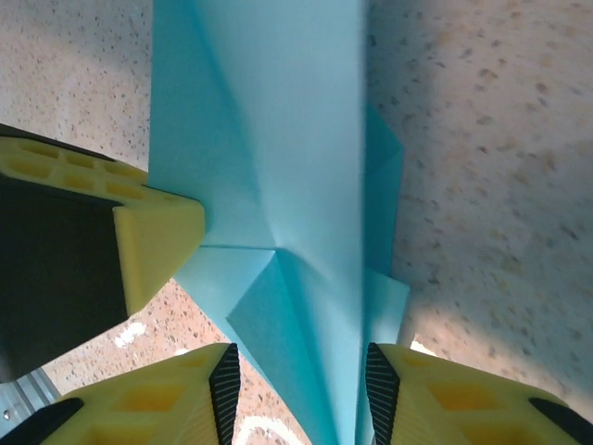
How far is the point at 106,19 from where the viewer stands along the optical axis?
0.21 metres

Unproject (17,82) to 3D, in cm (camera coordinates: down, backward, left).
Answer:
(-11.6, -28.9, 22.6)

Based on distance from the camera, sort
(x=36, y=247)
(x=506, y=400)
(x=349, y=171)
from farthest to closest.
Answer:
1. (x=349, y=171)
2. (x=36, y=247)
3. (x=506, y=400)

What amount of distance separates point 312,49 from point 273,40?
0.01m

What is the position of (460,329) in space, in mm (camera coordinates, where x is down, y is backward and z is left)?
(32, -112, -51)

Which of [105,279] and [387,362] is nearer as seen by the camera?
[387,362]

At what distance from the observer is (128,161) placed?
208 mm

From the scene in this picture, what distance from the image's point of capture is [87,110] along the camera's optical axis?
0.23m

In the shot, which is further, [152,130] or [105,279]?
[152,130]

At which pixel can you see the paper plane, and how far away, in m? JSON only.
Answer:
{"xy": [287, 139], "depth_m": 0.118}

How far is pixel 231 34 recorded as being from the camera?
0.374 feet

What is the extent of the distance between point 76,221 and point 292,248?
2.60 inches

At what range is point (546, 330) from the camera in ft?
0.33

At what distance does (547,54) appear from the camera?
0.09 metres

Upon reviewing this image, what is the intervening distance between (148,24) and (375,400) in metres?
0.20

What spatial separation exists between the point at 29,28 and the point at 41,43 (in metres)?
0.02

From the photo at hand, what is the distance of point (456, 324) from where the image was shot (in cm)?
11.3

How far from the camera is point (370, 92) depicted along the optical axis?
123 mm
